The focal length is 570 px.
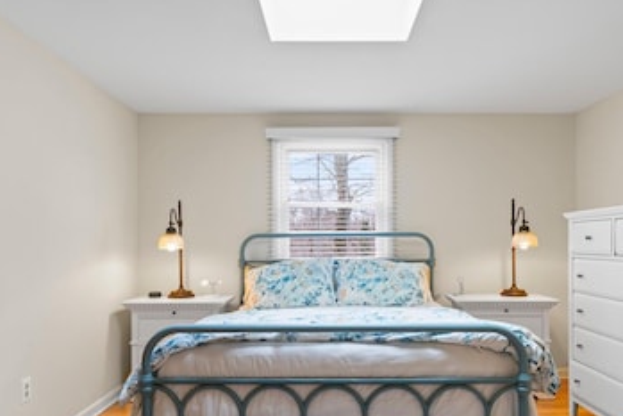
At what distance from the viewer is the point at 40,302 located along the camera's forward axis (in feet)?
10.1

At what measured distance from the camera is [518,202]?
184 inches

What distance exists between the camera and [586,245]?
334cm

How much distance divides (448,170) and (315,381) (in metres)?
2.84

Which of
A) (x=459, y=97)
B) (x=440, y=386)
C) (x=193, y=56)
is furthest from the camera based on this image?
(x=459, y=97)

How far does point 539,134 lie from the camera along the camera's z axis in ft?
15.5

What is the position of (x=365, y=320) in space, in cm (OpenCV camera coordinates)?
(29, 60, 294)

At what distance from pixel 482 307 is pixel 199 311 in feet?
6.82

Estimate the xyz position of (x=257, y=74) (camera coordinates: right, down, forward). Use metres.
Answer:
(-0.33, -0.82, 3.70)

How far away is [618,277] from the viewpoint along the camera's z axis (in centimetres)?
294

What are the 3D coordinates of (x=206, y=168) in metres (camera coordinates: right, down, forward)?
(-0.85, -0.30, 4.73)

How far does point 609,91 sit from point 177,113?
327cm

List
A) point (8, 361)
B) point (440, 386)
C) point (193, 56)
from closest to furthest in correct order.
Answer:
point (440, 386) < point (8, 361) < point (193, 56)

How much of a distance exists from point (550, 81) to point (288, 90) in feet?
5.78

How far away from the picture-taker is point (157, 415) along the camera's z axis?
233cm

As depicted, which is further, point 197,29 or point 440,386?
point 197,29

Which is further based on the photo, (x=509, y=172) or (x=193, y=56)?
(x=509, y=172)

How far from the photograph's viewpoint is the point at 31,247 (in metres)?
3.02

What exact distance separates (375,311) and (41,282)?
6.17 feet

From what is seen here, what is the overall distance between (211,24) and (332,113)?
74.7 inches

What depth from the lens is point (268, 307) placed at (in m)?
3.90

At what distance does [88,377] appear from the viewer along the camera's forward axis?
3.66m

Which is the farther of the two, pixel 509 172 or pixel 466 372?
pixel 509 172
